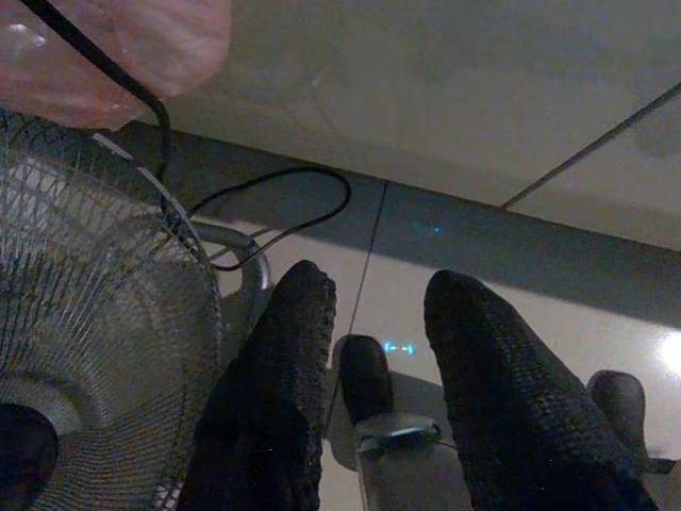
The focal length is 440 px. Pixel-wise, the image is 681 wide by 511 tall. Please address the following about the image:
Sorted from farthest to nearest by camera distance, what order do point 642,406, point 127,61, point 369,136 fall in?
point 642,406, point 369,136, point 127,61

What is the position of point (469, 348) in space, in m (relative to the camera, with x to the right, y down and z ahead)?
(0.021, 0.015, 0.074)

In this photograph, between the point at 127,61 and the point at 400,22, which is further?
the point at 400,22

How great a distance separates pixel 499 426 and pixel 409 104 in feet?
1.12

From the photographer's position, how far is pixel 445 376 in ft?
0.27

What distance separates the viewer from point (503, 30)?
0.25m

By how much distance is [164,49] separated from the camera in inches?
6.42

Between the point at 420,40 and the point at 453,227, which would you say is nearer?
the point at 420,40

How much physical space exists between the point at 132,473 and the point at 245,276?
314 mm

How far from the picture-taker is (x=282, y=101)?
0.42m

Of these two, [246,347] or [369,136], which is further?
[369,136]

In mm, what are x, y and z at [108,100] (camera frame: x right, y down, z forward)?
(-107, -72, 191)

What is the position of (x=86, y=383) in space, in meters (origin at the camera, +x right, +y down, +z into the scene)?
(-0.196, 0.093, 0.325)

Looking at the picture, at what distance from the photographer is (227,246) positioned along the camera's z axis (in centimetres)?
59.3

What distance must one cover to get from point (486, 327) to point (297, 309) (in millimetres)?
33

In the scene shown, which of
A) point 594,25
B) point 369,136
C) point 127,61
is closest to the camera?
point 127,61

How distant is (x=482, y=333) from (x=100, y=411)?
1.123ft

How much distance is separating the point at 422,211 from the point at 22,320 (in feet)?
1.55

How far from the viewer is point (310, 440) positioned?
0.203 feet

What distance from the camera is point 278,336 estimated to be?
0.07 meters

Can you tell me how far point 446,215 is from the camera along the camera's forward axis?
0.61m

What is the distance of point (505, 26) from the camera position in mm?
241

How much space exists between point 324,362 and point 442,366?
24mm
